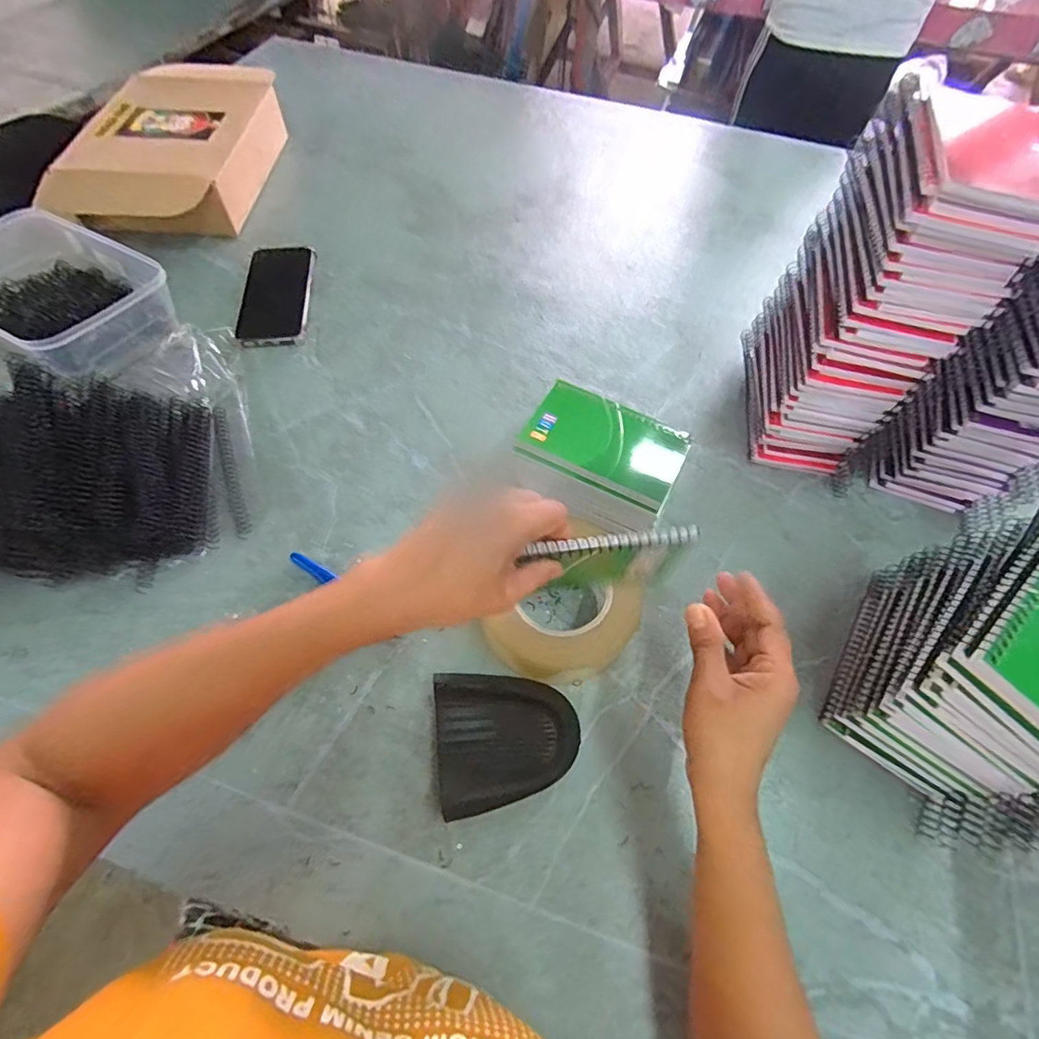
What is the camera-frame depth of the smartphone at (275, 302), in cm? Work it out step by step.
Edges: (281, 247), (266, 346)
Real size parallel to the image plane ≈ 11.9 cm
Apparent size = √((281 - 266)² + (346 - 247)²) = 100 px
Focal length ≈ 530 px
Depth = focal length · real size / apparent size = 530 · 11.9 / 100 = 63.1 cm
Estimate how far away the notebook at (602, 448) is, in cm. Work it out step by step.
Edges: (533, 412), (676, 478)
Real size parallel to the image plane ≈ 13.3 cm
Apparent size = √((676 - 533)² + (478 - 412)²) = 157 px
Depth = focal length · real size / apparent size = 530 · 13.3 / 157 = 44.9 cm
